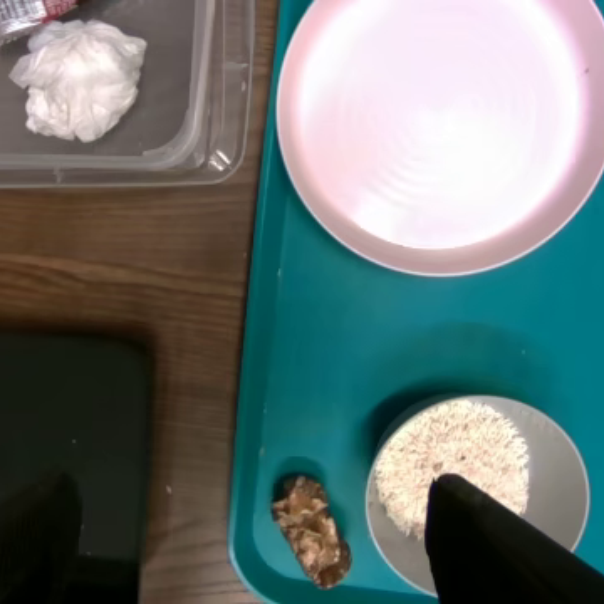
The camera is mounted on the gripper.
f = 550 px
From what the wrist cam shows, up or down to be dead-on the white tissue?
up

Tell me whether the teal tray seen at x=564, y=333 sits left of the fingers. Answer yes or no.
No

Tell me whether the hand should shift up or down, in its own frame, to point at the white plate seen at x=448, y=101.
up

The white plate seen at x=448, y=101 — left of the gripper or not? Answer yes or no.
No

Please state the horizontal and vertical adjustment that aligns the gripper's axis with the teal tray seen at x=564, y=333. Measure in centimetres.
18.9 to the right, 8.9 down

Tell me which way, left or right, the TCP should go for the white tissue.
left

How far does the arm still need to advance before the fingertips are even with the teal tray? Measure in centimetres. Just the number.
21.8

